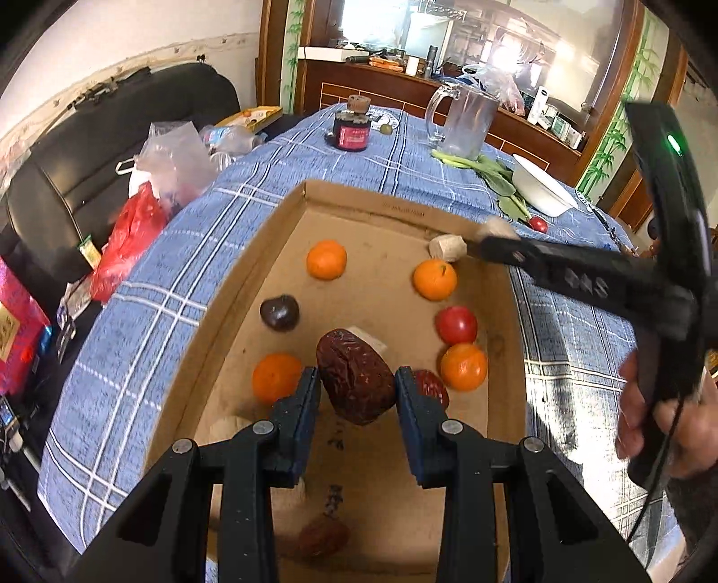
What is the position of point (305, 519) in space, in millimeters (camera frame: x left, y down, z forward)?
(30, 125, 120)

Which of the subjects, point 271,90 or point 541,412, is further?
point 271,90

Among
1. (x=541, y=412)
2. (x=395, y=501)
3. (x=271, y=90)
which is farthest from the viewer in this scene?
(x=271, y=90)

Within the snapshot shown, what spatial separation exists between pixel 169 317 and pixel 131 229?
1.505 ft

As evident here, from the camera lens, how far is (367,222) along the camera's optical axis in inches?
10.82

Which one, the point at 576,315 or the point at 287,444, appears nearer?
the point at 287,444

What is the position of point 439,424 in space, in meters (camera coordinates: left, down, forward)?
(-0.025, 0.038, 0.077)

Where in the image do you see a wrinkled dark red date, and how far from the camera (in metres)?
(355, 377), 0.107 metres

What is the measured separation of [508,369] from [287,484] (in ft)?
0.570

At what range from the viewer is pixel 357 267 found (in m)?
0.238

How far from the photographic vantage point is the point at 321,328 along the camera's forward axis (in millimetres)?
197

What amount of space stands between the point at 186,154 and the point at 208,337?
626mm

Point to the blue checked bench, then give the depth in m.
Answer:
[148,296], 0.177 m

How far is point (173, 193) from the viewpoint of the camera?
0.533m

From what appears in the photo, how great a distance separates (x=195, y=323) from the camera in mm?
183

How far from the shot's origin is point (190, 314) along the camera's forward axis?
7.28 inches

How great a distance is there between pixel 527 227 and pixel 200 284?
389 mm

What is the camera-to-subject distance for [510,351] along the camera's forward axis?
0.600ft

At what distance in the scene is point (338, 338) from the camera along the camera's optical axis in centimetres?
12.2
